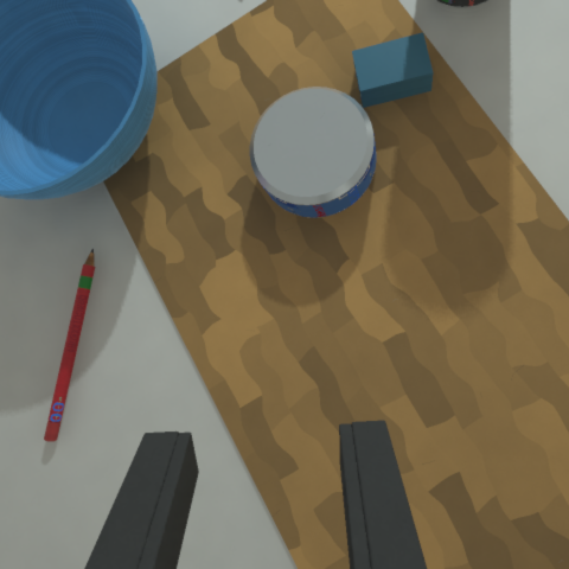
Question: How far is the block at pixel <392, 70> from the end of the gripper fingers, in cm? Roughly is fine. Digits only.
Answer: 31

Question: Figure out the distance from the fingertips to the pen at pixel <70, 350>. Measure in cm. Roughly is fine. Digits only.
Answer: 31

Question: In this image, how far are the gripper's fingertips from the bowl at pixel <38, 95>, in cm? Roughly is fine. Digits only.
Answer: 42

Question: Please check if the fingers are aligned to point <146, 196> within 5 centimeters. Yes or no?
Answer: no

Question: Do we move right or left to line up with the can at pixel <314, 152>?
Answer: right

